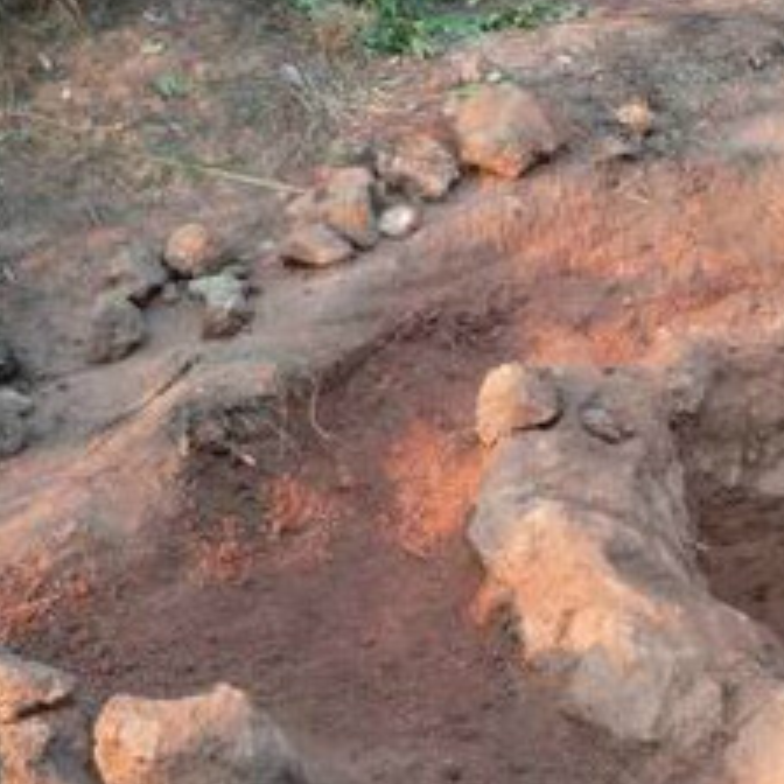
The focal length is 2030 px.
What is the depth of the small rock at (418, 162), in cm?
459.8
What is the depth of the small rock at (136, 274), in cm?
431.2
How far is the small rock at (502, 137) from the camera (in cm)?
464.8
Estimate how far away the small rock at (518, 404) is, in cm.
390.8
